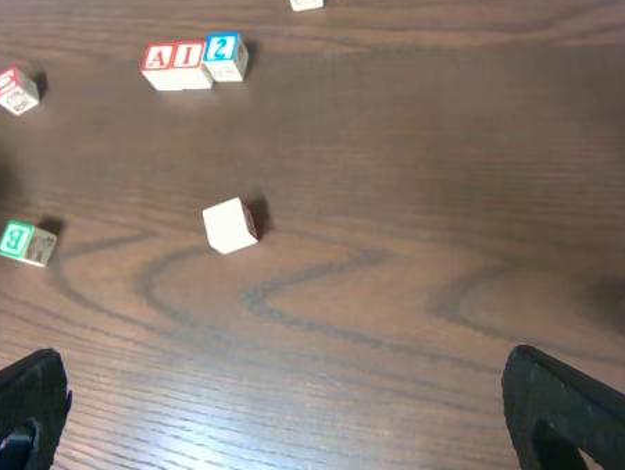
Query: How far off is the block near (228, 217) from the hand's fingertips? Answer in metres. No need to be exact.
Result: Approximately 0.25 m.
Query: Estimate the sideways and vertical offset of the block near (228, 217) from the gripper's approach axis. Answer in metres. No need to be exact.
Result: Left 0.04 m and down 0.07 m.
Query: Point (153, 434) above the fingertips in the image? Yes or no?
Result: No.
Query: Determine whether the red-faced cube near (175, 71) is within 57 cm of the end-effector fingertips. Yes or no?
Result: Yes.
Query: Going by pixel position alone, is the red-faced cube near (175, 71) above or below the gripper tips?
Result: Above.
